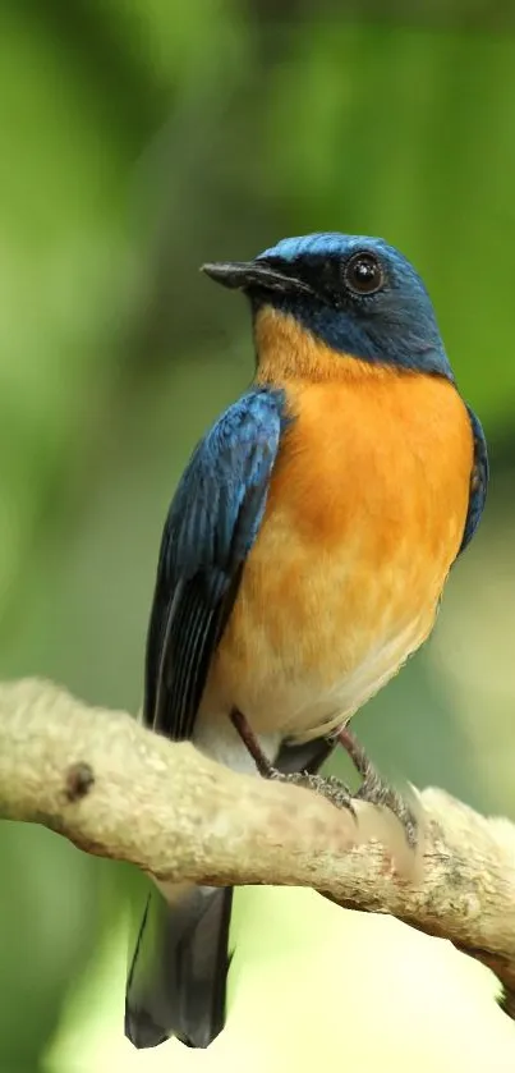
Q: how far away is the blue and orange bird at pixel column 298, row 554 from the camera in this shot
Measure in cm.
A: 30.8cm.
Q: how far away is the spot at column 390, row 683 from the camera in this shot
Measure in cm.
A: 32.4cm.
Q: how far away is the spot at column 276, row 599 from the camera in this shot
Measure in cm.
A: 31.0cm.
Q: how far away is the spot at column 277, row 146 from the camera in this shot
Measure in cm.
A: 32.6cm.
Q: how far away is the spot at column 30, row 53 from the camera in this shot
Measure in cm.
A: 30.4cm.
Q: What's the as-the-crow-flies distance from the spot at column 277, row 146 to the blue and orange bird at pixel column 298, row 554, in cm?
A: 6.2cm.
